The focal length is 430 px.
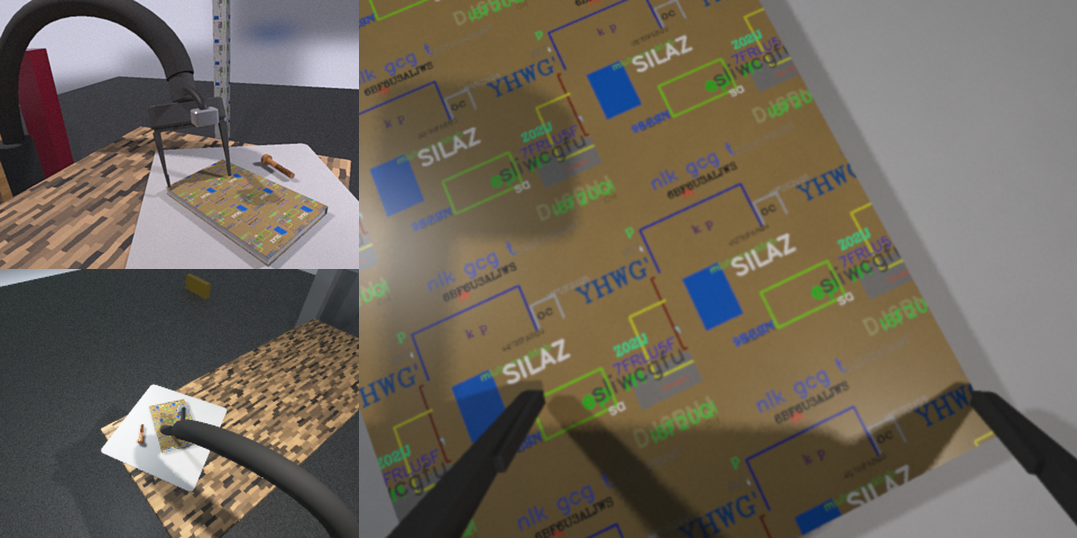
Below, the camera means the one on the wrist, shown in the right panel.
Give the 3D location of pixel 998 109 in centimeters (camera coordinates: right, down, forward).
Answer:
(9.0, -5.1, 14.1)

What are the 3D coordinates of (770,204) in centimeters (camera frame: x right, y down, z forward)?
(1.5, -1.8, 12.1)

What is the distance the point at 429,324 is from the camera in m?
0.115

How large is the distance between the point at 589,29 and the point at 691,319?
0.302 ft

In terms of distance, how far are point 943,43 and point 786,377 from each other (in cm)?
12.2

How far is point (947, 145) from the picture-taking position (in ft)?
0.456

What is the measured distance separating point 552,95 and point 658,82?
0.103 ft

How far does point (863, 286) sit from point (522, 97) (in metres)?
0.112

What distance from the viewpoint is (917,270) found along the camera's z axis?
13.2 centimetres

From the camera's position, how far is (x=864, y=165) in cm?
13.8

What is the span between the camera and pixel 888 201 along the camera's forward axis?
5.35 inches

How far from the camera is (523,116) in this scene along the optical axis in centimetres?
12.6

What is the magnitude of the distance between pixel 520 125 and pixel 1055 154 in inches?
6.48

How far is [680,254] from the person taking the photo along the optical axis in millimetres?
118

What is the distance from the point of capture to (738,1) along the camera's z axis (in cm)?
13.3

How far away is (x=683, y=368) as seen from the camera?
113 mm

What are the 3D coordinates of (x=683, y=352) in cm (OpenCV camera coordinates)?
(-0.9, 2.3, 11.3)
